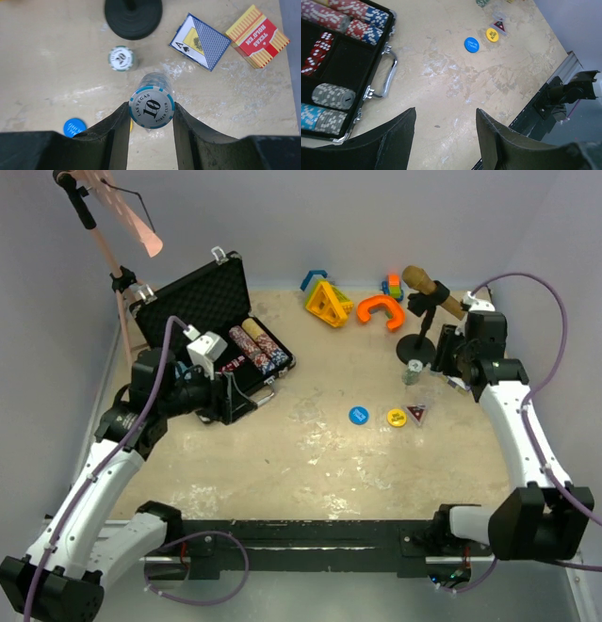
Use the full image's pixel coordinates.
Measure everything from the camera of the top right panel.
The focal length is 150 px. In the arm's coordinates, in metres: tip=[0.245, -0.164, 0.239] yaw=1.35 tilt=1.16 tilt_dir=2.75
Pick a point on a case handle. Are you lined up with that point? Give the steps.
Case handle: at (390, 72)
Where the gripper would land if lowered vertically: (412, 122)
Gap right in the image ≈ -0.059 m
Gap up in the image ≈ 0.108 m
Image right, in the arm's axes = (cos(yaw), sin(yaw)) = (cos(1.35), sin(1.35)) = (0.219, 0.976)
Image up, in the arm's axes = (-sin(yaw), cos(yaw)) = (-0.976, 0.219)
Move = gap right × image right + gap up × image up = -0.059 × (0.219, 0.976) + 0.108 × (-0.976, 0.219) = (-0.118, -0.034) m
Goal = tip + move = (0.245, -0.164) + (-0.118, -0.034) = (0.127, -0.198) m
Distance to move = √((-0.118)² + (-0.034)²) = 0.123 m
Lined up (within 0.02 m)? 0.123 ≥ 0.02, so no
